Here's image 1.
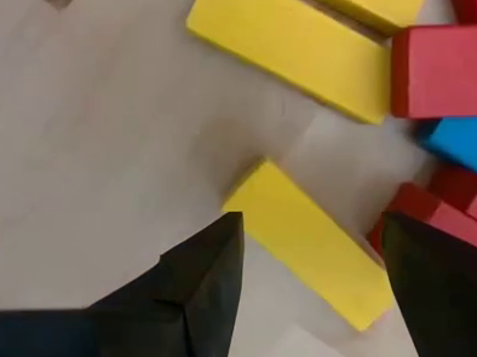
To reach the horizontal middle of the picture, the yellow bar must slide left.
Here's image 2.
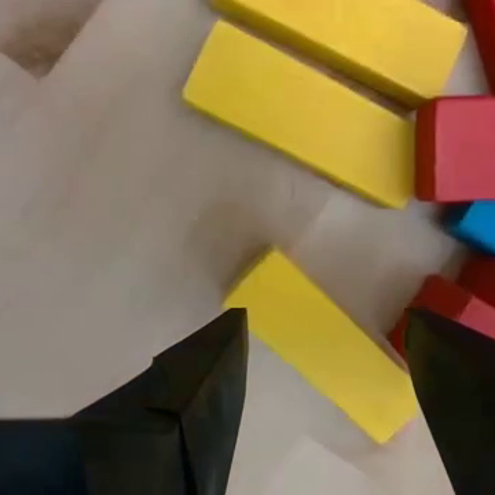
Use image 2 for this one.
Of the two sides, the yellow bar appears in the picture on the right.
